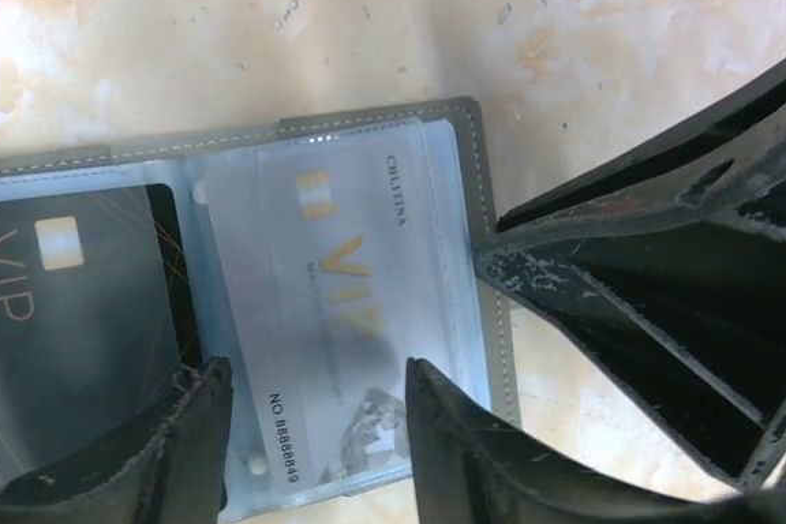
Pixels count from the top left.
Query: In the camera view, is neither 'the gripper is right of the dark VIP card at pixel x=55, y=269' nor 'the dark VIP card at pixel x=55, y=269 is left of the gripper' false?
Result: yes
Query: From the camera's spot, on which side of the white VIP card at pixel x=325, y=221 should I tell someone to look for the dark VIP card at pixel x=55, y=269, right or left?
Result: left
